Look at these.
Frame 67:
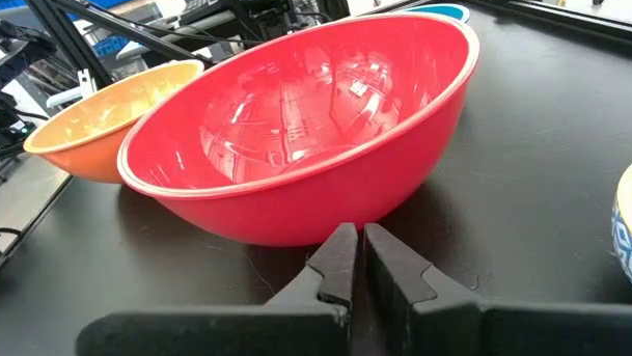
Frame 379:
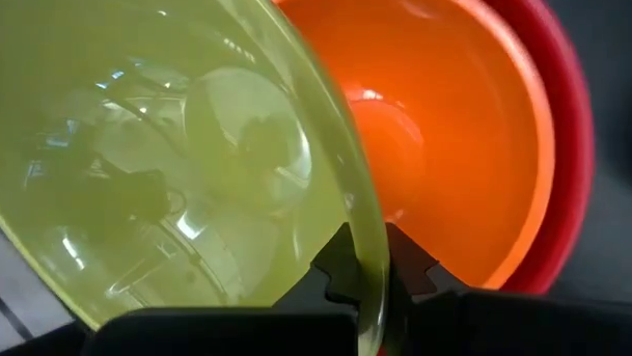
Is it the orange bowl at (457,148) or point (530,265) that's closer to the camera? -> Point (530,265).
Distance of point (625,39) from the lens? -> 23.9 centimeters.
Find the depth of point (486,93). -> 20.0 centimeters.
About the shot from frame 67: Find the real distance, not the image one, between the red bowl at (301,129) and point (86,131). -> 32.2 centimeters.
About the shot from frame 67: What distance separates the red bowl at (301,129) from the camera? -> 35.0 centimeters.
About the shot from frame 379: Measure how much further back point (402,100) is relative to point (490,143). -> 3.6 centimeters.
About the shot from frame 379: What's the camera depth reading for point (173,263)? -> 16.6 centimeters.
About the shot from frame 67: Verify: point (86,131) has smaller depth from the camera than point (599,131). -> No.
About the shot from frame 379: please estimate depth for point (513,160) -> 19.1 centimeters.
